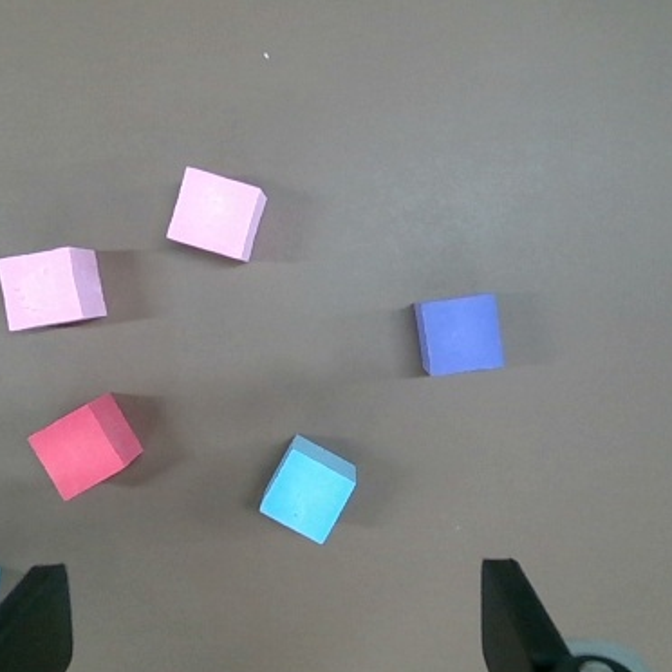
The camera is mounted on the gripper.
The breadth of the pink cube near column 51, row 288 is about 76mm.
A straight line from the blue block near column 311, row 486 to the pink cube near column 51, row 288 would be 266mm long.
